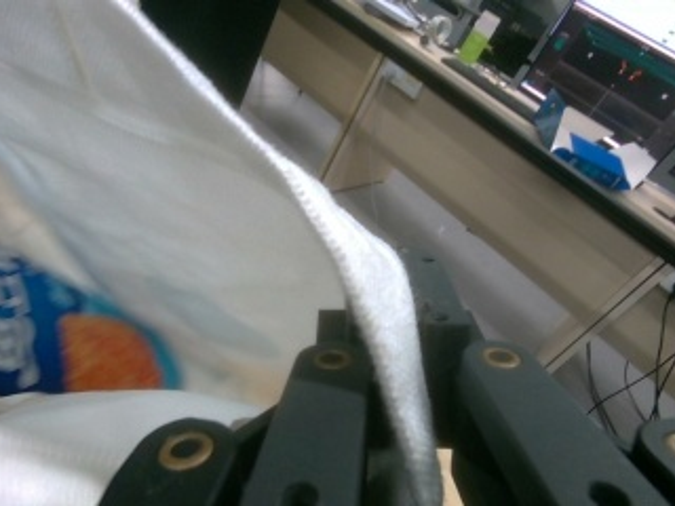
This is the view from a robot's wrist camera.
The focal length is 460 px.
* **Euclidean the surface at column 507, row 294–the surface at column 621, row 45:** 45 in.
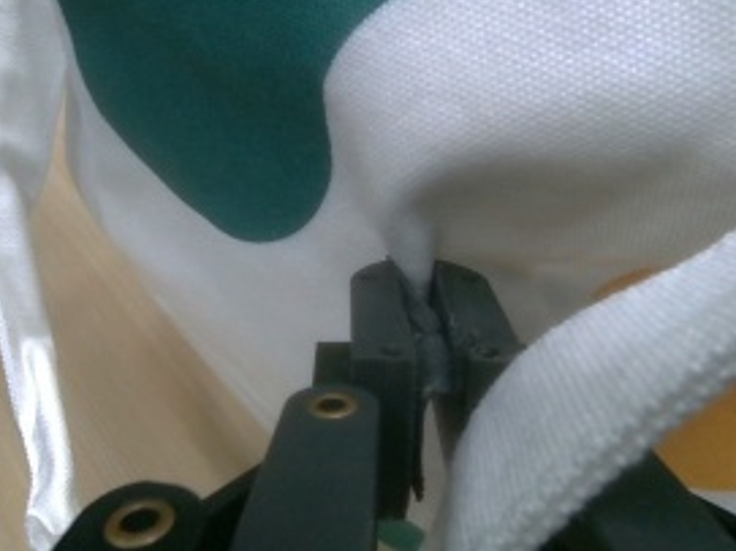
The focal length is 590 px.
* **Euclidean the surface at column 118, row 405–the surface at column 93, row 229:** 5 in.
